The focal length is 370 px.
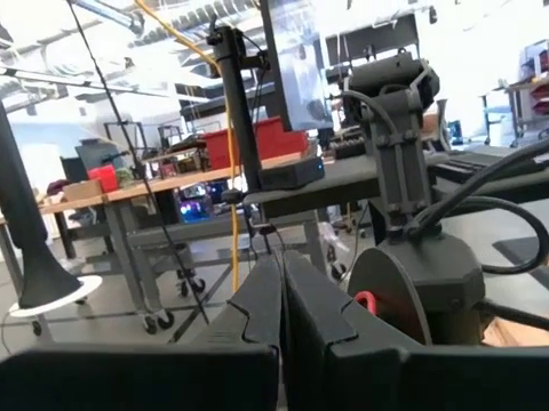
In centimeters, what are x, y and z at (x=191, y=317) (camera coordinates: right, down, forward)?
(-57.2, 77.5, 250.1)

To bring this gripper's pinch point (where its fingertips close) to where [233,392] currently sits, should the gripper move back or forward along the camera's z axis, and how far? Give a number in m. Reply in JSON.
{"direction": "back", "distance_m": 0.076}

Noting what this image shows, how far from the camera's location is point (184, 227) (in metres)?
2.239

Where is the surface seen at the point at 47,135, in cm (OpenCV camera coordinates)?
(-306.8, -95.2, 476.3)

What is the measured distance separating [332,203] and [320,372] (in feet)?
2.575

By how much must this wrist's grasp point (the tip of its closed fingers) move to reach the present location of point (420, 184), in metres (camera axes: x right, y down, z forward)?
(0.120, -0.038, 0.212)

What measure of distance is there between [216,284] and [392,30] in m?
4.753

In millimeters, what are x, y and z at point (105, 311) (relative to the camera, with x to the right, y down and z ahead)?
(-1403, 880, 2960)

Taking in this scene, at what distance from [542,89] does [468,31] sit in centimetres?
127.9

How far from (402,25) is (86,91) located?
4662 millimetres

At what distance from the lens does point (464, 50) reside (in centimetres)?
540.4

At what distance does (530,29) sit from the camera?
16.383 feet

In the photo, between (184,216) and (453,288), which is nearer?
(453,288)

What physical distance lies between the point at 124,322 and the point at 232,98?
2361mm

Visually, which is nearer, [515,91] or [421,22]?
[515,91]

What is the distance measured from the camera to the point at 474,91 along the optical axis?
541.5 cm

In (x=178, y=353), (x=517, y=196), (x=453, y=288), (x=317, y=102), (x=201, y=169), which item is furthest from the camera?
(x=201, y=169)

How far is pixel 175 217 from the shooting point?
9.032 ft

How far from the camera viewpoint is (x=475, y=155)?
101.1 centimetres

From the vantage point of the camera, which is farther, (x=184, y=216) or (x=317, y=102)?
(x=184, y=216)

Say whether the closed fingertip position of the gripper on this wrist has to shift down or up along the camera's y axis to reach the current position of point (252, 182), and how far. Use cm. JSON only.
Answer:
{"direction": "up", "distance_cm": 7.7}

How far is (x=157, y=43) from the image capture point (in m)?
4.984

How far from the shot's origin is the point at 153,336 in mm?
2363

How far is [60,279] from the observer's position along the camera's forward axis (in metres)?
1.548

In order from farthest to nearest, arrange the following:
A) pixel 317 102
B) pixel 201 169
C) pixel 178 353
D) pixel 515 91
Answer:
pixel 515 91
pixel 201 169
pixel 317 102
pixel 178 353

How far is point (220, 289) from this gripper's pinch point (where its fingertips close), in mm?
2891

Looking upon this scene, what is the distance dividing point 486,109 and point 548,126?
2.352 feet
